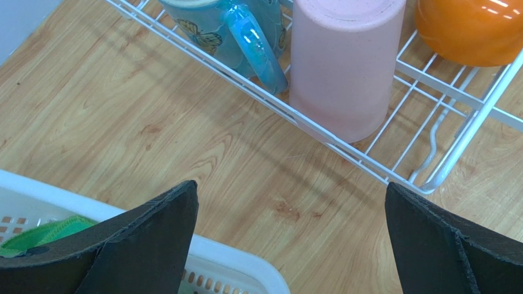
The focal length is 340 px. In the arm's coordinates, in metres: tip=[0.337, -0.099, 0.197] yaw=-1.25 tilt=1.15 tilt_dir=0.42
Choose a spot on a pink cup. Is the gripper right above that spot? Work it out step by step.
Pink cup: pixel (345, 39)
Spot straight below the gripper: (331, 220)
Error right in the image ≈ 0.026 m
Error up in the image ≈ 0.084 m
Image right, in the arm's axes = (cos(yaw), sin(yaw)) = (cos(-1.25), sin(-1.25)) = (0.315, -0.949)
Image up, in the arm's axes = (-sin(yaw), cos(yaw)) = (0.949, 0.315)
Move = error right × image right + error up × image up = 0.026 × (0.315, -0.949) + 0.084 × (0.949, 0.315) = (0.088, 0.002) m
Goal = tip + move = (0.337, -0.099) + (0.088, 0.002) = (0.425, -0.097) m
Length of the move = √(0.088² + 0.002²) = 0.088 m
Lined up (within 0.02 m)? 0.088 ≥ 0.02, so no
